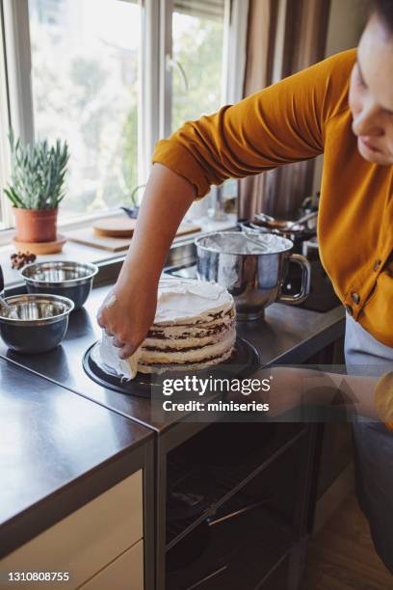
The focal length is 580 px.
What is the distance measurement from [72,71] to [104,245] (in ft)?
1.88

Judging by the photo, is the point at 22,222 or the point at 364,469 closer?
the point at 364,469

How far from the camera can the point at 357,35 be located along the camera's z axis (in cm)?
270

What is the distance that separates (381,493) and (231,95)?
1754 mm

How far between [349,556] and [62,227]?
4.40 ft

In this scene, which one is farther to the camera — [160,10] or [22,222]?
[160,10]

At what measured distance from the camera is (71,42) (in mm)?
1773

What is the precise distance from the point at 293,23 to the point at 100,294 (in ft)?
4.88

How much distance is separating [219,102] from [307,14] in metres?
0.48

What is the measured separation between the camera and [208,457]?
129 centimetres

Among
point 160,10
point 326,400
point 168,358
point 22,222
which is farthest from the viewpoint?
point 160,10

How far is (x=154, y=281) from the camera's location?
35.9 inches

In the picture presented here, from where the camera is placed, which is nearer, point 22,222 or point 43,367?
point 43,367

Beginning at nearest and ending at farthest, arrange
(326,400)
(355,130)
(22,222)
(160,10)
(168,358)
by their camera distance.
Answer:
(355,130), (168,358), (326,400), (22,222), (160,10)

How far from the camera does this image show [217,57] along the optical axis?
2297mm

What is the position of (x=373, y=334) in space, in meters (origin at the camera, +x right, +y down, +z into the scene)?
(0.31, 0.07, 1.00)

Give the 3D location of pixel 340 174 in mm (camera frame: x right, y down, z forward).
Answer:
(237, -199, 951)

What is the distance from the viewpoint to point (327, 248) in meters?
0.98

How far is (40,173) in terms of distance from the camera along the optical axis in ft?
5.00

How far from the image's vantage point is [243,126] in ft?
3.22

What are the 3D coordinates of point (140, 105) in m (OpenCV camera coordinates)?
(-0.20, -0.68, 2.08)

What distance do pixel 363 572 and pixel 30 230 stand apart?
1.35 m

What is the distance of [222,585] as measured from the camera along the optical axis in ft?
4.41
